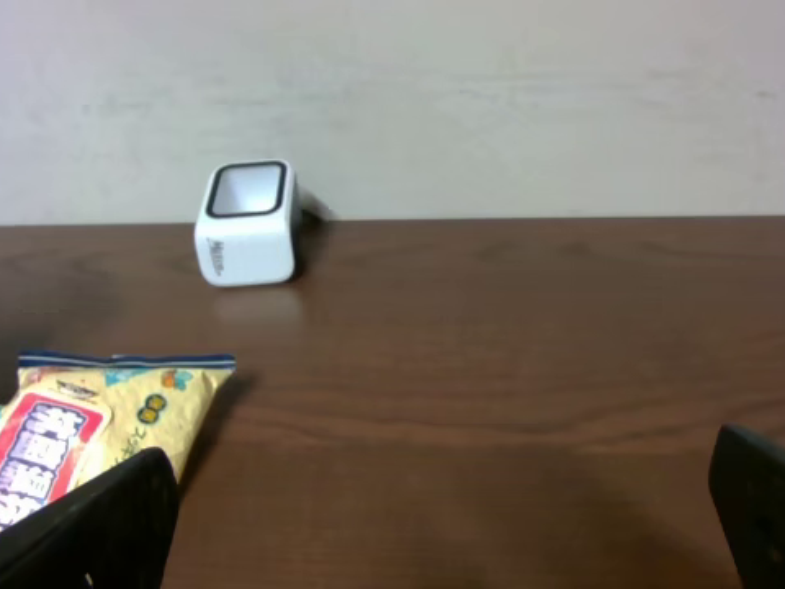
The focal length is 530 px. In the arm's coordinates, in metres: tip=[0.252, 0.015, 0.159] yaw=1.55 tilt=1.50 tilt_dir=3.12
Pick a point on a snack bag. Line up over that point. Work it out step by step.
Snack bag: at (97, 408)
Spot straight below the gripper: below the picture
Gap right in the picture ≈ -0.203 m
Gap up in the picture ≈ 0.172 m
Picture right, in the arm's axes = (cos(yaw), sin(yaw)) = (cos(1.55), sin(1.55)) = (0.021, 1.000)
Picture up, in the arm's axes = (-sin(yaw), cos(yaw)) = (-1.000, 0.021)
Move = gap right * picture right + gap up * picture up = -0.203 * (0.021, 1.000) + 0.172 * (-1.000, 0.021) = (-0.176, -0.199) m
Target = tip + move = (0.252, 0.015) + (-0.176, -0.199) = (0.076, -0.184) m
Length of the move = sqrt((-0.176)^2 + (-0.199)^2) = 0.266 m
Lined up before moving (within 0.02 m)? 0.266 >= 0.02, so no
